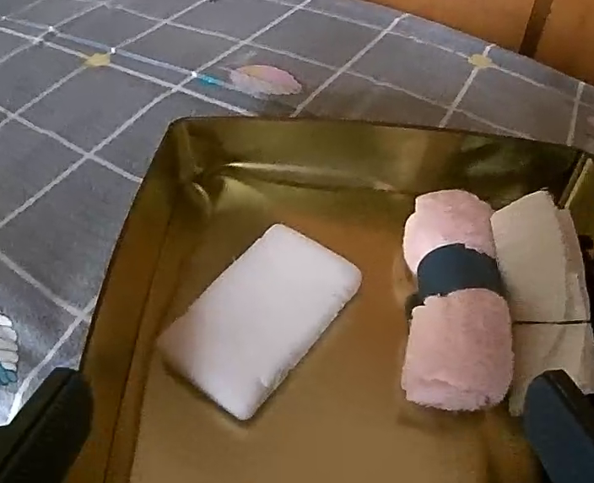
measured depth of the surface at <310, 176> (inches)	13.3
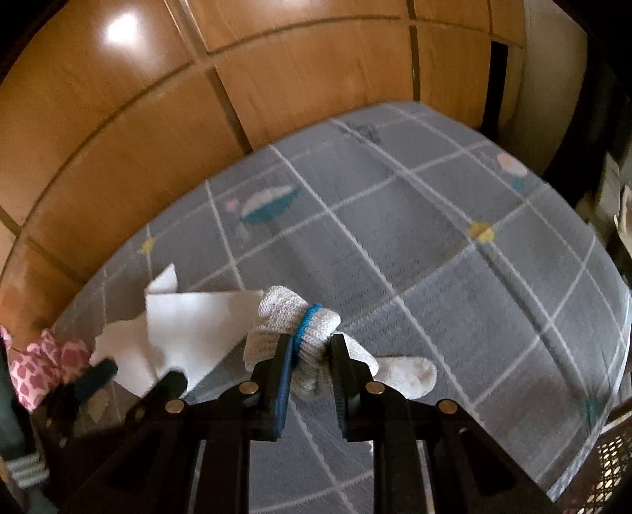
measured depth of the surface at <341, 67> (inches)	11.4
